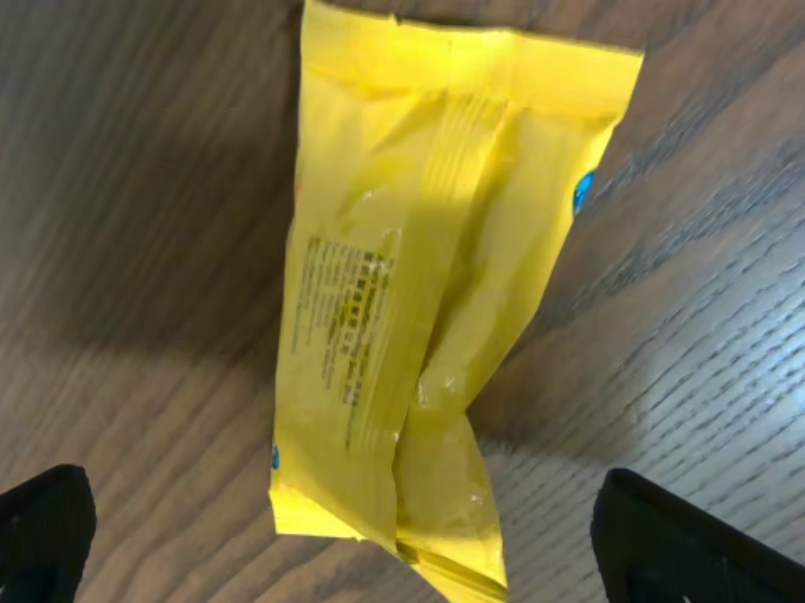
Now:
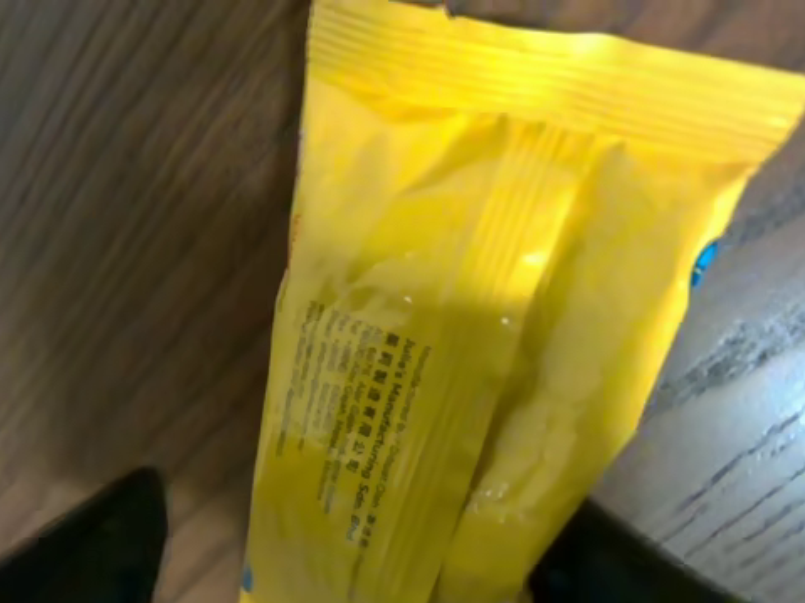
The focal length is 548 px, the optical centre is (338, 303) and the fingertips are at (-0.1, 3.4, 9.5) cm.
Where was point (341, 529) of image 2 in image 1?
[339, 396]
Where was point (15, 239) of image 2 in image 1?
[82, 214]
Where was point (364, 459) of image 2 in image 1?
[353, 344]
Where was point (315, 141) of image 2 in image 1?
[309, 118]
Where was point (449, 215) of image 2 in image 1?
[407, 166]
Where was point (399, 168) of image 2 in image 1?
[370, 134]
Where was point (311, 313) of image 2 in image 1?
[311, 245]
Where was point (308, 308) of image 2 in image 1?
[309, 241]
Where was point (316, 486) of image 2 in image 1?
[320, 368]
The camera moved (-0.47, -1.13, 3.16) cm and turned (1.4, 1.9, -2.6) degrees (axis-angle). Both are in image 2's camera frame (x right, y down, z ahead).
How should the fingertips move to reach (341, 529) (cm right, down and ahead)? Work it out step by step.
Same point in image 1: (339, 396)
Lens distortion: small
With the camera's turn undone = (339, 396) rotated by (-1.4, -1.9, 2.6) degrees = (316, 409)
Disparity in y = 409 - 529 = -120 px
Pixels from centre = 409 - 303 = 106 px
Depth = (focal length * move down - pixels from centre * move ahead) / disparity = (548 * (-1.13) - 106 * 3.16) / (-120) = (-619.24 - 334.96) / (-120) = -954.2 / (-120) = 8.0 cm
Right of the camera = (x - centre x) * depth / focal length = (341 - 338) * 8.0 / 548 = 0.0 cm
Down from the camera = (y - centre y) * depth / focal length = (529 - 303) * 8.0 / 548 = 3.3 cm
Offset = (right, down, depth) - fingertips = (0.0, 3.3, 8.0) - (-0.1, 3.4, 9.5) = (0.1, -0.1, -1.5) cm
Between the fingers? yes
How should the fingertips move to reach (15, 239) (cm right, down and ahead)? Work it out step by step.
Same point in image 1: (82, 214)
Lens distortion: small
With the camera's turn undone = (82, 214) rotated by (-1.4, -1.9, 2.6) degrees = (65, 214)
Disparity in x = 65 - 15 = 50 px
Pixels from centre = 65 - 338 = -273 px
Depth = (focal length * move right - pixels from centre * move ahead) / disparity = (548 * (-0.47) - (-273) * 3.16) / 50 = (-257.56 - (-862.68)) / 50 = 605.12 / 50 = 12.1 cm
Right of the camera = (x - centre x) * depth / focal length = (15 - 338) * 12.1 / 548 = -7.1 cm
Down from the camera = (y - centre y) * depth / focal length = (239 - 303) * 12.1 / 548 = -1.4 cm
Offset = (right, down, depth) - fingertips = (-7.1, -1.4, 12.1) - (-0.1, 3.4, 9.5) = (-7.0, -4.8, 2.6) cm
Between the fingers? no
